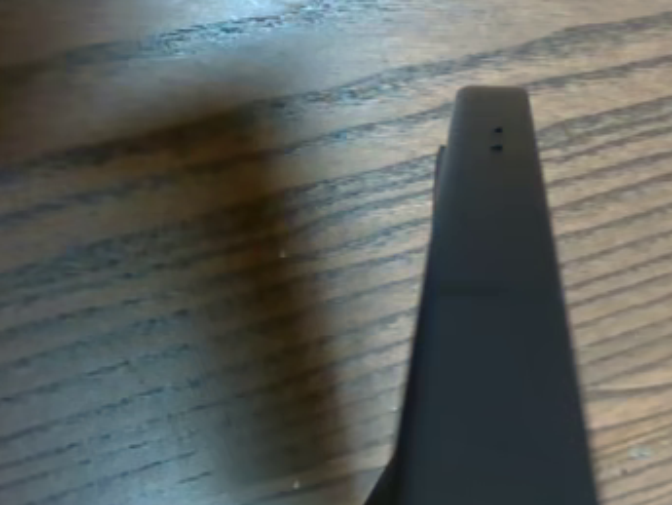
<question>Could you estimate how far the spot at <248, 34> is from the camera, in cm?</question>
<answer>Close to 11.7 cm.</answer>
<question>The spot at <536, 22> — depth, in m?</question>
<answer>That's 0.133 m.</answer>
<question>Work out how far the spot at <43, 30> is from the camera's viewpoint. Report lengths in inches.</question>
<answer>Roughly 4.3 in.</answer>
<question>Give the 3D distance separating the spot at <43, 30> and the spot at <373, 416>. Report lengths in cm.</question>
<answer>~10.3 cm</answer>
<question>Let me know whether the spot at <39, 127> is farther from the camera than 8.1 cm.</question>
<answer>yes</answer>
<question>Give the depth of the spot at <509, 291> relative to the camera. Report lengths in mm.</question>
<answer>I'd estimate 70 mm.</answer>
